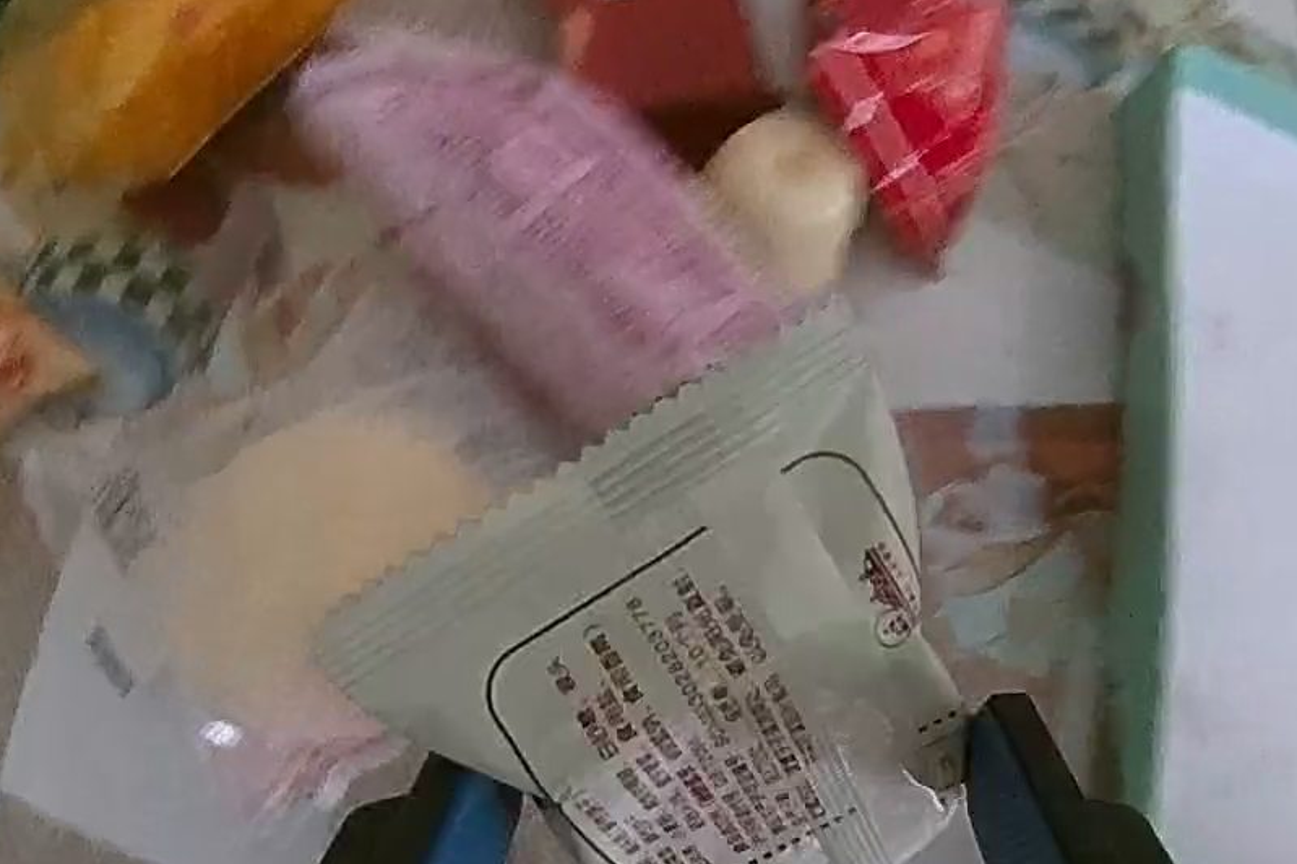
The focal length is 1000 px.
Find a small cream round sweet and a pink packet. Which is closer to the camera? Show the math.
Small cream round sweet: at (781, 176), depth: about 17.5 cm
Pink packet: at (538, 205), depth: about 14.3 cm
Depths: 14.3 < 17.5
Answer: pink packet
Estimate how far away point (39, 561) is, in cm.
15.9
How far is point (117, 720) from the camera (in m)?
0.156
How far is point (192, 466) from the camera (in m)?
0.132
